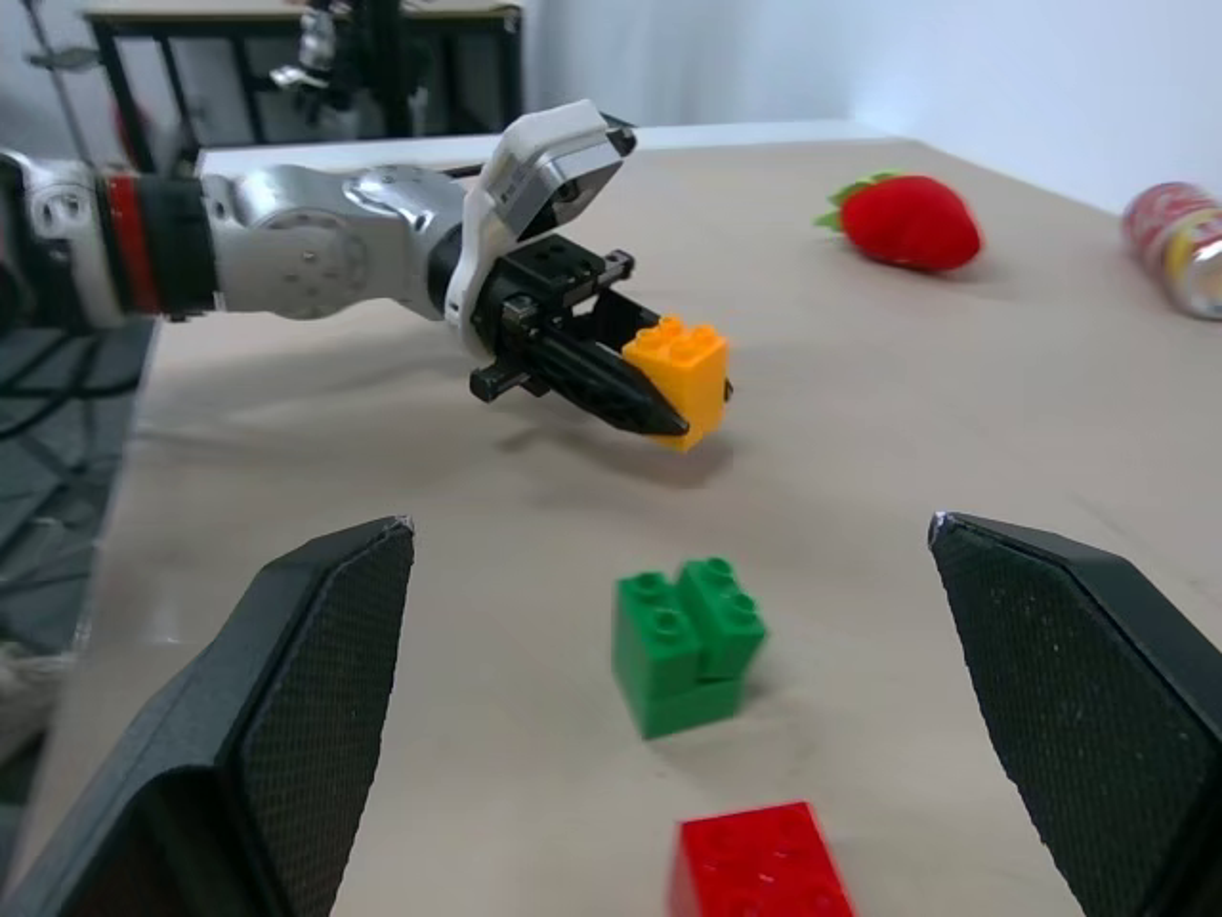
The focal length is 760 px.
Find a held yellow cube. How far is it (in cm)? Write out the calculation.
Location: (684, 377)
Opposite edges: (664, 318), (706, 435)
Size in the image = sqrt((706 - 664)**2 + (435 - 318)**2) = 124 px
Real size ~ 5.0 cm
Depth = focal length * real size / size in the image = 760 * 5.0 / 124 = 30.6 cm
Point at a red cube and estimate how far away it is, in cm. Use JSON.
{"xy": [762, 872], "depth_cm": 15.1}
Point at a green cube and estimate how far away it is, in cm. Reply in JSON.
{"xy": [688, 640], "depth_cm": 20.1}
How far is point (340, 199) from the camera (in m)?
0.327
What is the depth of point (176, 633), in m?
0.251
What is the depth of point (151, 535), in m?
0.288
